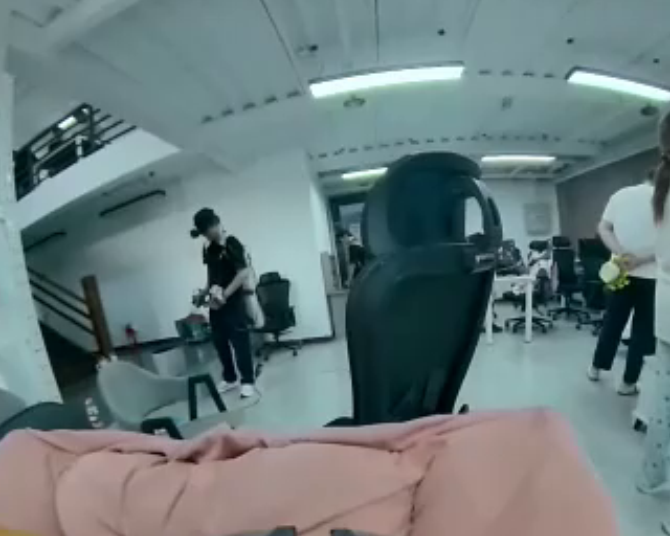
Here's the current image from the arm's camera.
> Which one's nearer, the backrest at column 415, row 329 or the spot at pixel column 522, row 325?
The backrest at column 415, row 329.
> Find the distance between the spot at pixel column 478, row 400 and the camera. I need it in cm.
~213 cm.
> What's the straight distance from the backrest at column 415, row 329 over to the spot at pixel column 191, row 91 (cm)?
~327 cm.
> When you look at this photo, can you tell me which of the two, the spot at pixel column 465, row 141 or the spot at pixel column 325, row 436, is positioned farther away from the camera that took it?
The spot at pixel column 465, row 141.
